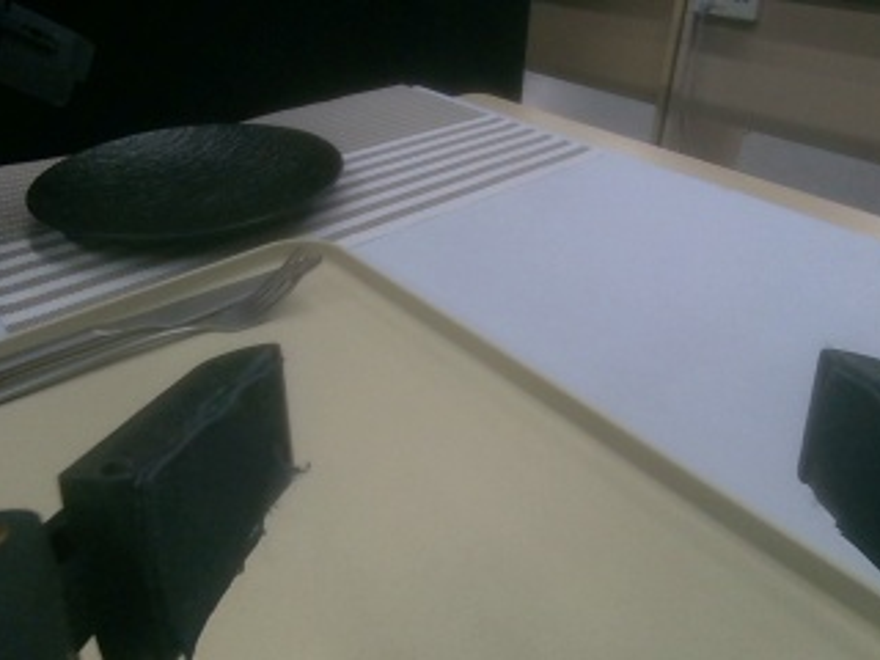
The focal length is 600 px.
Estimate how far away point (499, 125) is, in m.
0.58
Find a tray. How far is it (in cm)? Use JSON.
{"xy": [490, 532], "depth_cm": 22.3}
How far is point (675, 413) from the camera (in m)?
0.28
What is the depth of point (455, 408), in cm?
27.3
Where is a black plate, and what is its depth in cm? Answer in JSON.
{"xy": [207, 182], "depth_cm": 45.4}
